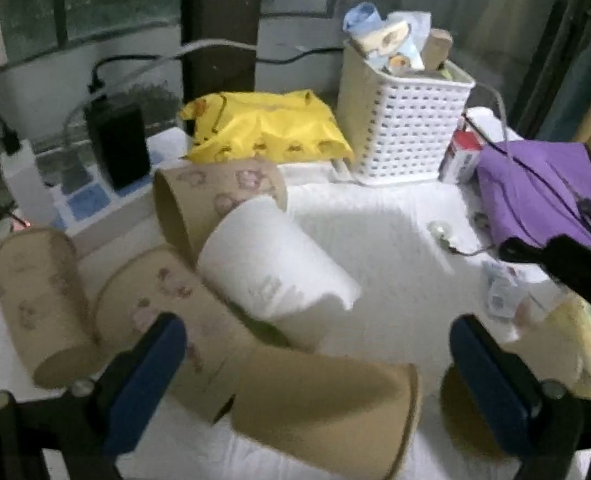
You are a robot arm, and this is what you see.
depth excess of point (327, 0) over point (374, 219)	66 mm.
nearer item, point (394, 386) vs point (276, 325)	Point (394, 386).
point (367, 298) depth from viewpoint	234 mm.
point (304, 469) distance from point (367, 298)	125 mm.
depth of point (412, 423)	121 mm.
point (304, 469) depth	158 mm.
